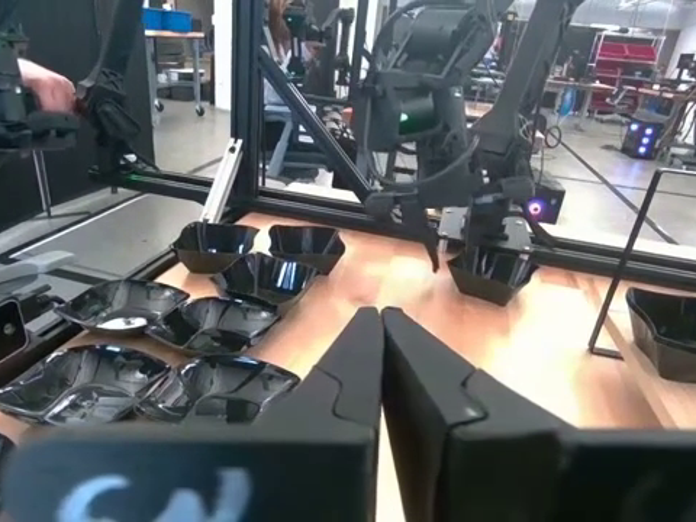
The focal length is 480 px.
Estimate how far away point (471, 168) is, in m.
0.484
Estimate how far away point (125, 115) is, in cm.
69.1
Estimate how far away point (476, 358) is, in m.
0.429
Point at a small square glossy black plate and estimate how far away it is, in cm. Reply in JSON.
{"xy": [121, 305], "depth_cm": 39.3}
